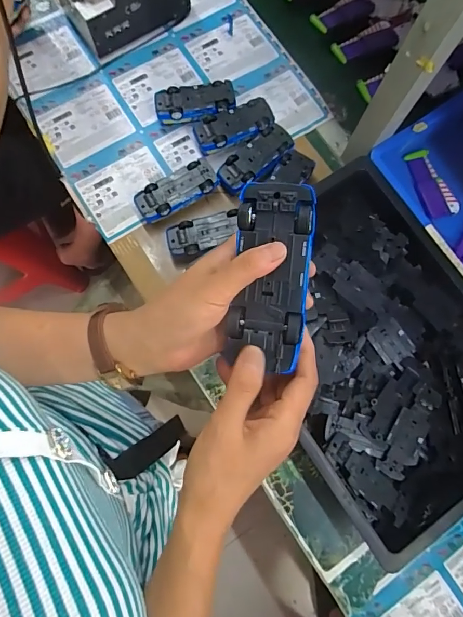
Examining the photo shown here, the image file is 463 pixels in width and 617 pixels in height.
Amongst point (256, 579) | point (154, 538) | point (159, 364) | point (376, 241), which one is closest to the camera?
point (159, 364)

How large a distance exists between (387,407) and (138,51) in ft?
2.320

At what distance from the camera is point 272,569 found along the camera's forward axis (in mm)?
1322

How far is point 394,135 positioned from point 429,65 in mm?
163

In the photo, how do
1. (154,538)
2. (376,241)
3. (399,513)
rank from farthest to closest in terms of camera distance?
1. (376,241)
2. (399,513)
3. (154,538)

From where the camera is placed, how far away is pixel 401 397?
55.2 centimetres

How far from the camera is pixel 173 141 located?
2.214ft

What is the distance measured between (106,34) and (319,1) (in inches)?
15.40

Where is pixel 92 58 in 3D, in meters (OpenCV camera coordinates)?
(-0.240, -0.432, 0.693)

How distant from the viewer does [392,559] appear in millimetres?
500

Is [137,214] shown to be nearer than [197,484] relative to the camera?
No

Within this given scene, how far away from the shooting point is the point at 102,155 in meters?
0.667

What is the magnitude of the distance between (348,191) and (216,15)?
0.440 metres

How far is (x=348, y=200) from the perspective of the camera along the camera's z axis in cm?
60.8

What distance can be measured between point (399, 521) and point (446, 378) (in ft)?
0.642

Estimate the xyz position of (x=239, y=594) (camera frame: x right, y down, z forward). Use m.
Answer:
(0.027, 0.896, 1.320)

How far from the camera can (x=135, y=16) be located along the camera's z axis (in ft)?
2.186

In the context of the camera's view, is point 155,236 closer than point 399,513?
No

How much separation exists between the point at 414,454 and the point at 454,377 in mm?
119

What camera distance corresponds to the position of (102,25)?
2.121 feet

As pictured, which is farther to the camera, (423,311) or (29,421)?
(423,311)

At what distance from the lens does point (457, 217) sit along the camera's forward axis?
671mm

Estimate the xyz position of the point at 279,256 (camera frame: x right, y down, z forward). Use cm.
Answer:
(3.2, -3.5, 27.1)
